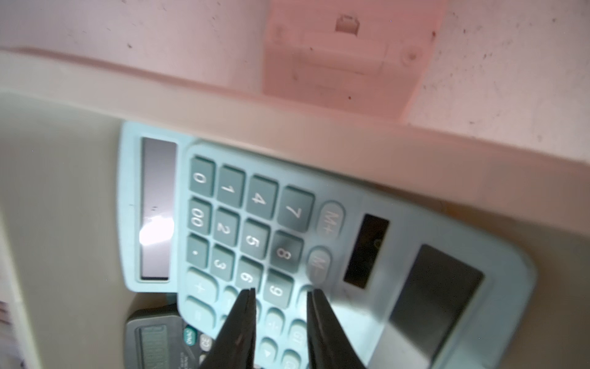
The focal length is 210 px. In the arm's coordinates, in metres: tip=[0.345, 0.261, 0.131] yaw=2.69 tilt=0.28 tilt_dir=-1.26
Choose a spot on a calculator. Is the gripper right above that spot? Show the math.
Calculator: at (232, 219)
Spot straight below the gripper: (290, 286)
Gap right in the image ~ -0.031 m
Gap up in the image ~ 0.029 m
Image right, in the arm's axes = (cos(yaw), sin(yaw)) = (cos(2.69), sin(2.69)) = (-0.900, 0.436)
Image up, in the arm's axes = (-sin(yaw), cos(yaw)) = (-0.436, -0.900)
Move = gap right * image right + gap up * image up = -0.031 * (-0.900, 0.436) + 0.029 * (-0.436, -0.900) = (0.015, -0.040) m
Target = tip + move = (0.345, 0.261) + (0.015, -0.040) = (0.360, 0.221) m
Distance to move = sqrt(0.015**2 + (-0.040)**2) = 0.043 m
Lined up (within 0.02 m)? 0.043 >= 0.02, so no
